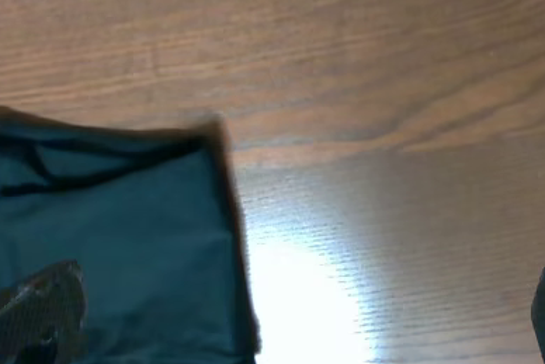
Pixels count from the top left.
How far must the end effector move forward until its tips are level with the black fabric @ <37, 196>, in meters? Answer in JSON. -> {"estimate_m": 0.224}
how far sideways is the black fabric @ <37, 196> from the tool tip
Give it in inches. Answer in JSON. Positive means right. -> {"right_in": -8.3}
